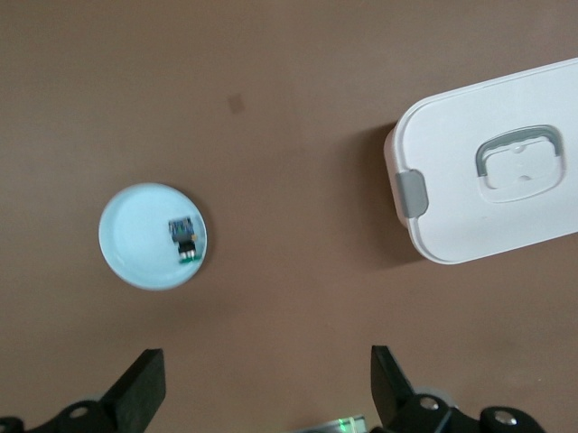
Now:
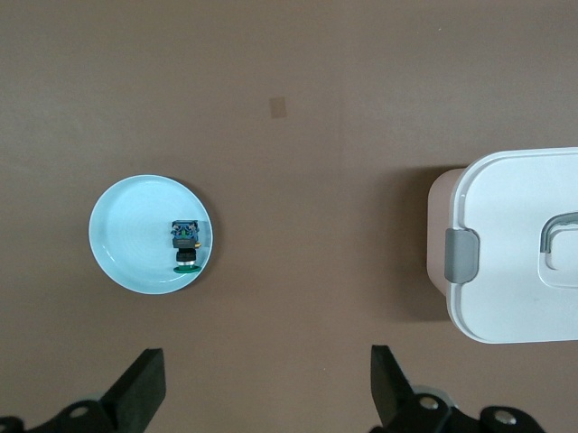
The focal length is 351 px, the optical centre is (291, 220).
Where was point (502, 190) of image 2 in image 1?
[433, 131]
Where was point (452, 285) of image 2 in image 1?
[410, 220]
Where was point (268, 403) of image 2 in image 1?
[287, 363]
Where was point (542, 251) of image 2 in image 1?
[479, 175]
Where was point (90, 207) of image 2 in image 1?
[97, 224]
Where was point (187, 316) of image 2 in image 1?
[199, 301]
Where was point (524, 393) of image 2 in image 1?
[511, 309]
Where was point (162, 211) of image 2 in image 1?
[157, 214]
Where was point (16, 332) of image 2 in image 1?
[59, 344]
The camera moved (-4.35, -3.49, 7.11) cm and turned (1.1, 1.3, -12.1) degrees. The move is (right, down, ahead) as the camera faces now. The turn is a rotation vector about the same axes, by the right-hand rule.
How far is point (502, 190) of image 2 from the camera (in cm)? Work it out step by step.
Same point in image 1: (433, 131)
Lens distortion: small
With the camera's turn undone = (433, 131) rotated by (-1.1, -1.3, 12.1) degrees = (438, 169)
Disparity in x = 438 - 502 = -64 px
Pixels from centre = 438 - 291 = 147 px
Depth = (focal length × move right - pixels from centre × move ahead) / disparity = (351 × (-4.35) - 147 × 7.11) / (-64) = (-1526.85 - 1045.17) / (-64) = -2572.02 / (-64) = 40.2 cm
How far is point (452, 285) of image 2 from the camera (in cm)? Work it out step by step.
Same point in image 1: (410, 220)
Lens distortion: small
With the camera's turn undone = (410, 220) rotated by (-1.1, -1.3, 12.1) degrees = (398, 251)
Disparity in x = 398 - 452 = -54 px
Pixels from centre = 398 - 291 = 107 px
Depth = (focal length × move right - pixels from centre × move ahead) / disparity = (351 × (-4.35) - 107 × 7.11) / (-54) = (-1526.85 - 760.77) / (-54) = -2287.62 / (-54) = 42.4 cm
